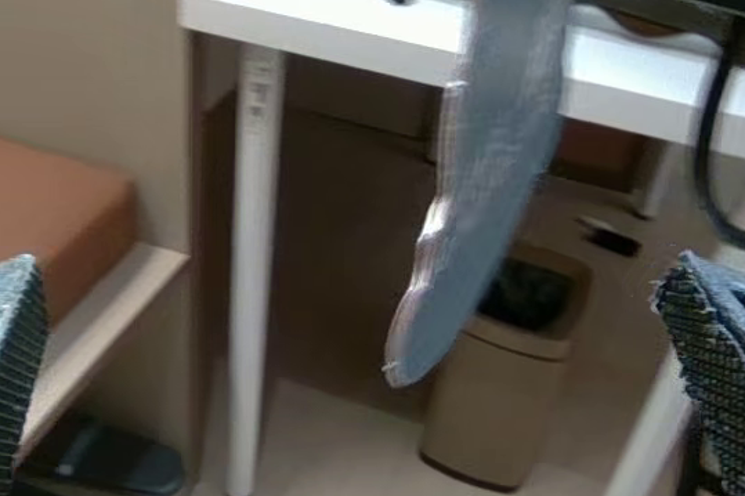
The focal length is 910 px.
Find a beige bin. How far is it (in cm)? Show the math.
Position in the image: (501, 411)
Opposite edges: (468, 481), (546, 249)
Span in pixels = √((546 − 468)² + (481 − 249)²) = 245 px
Physical span ≈ 34.8 cm
Distance = focal length × physical span / span in pixels = 910 × 34.8 / 245 = 129.3 cm
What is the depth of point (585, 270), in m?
1.253
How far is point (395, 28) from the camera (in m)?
0.770
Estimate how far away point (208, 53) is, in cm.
87.5
